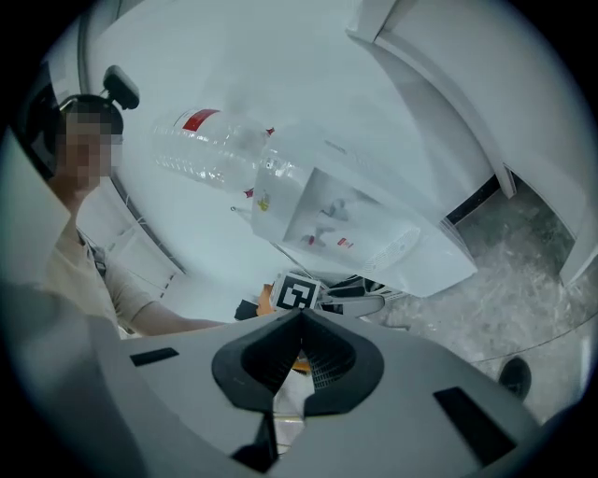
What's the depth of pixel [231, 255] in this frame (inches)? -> Approx. 52.7 in.
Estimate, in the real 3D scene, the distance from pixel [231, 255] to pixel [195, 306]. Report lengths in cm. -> Approx. 250.1 cm.
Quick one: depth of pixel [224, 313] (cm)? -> Approx. 268.2 cm.
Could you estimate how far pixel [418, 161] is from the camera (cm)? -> Approx. 36.7 cm.
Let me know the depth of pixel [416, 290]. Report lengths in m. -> Approx. 0.523 m.
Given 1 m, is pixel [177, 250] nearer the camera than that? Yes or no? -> No.
